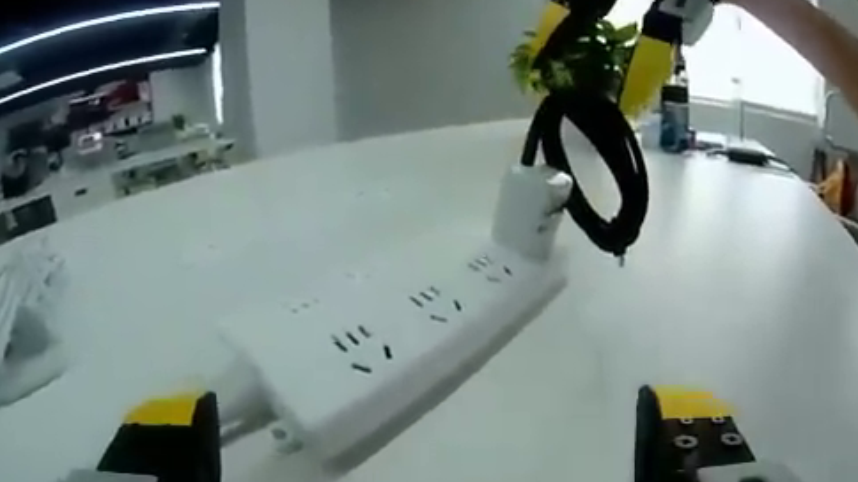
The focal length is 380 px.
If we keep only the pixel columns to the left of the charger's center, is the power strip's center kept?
yes
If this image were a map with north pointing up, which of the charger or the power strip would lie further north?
the charger
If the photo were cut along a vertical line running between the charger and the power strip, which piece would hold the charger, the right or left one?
right
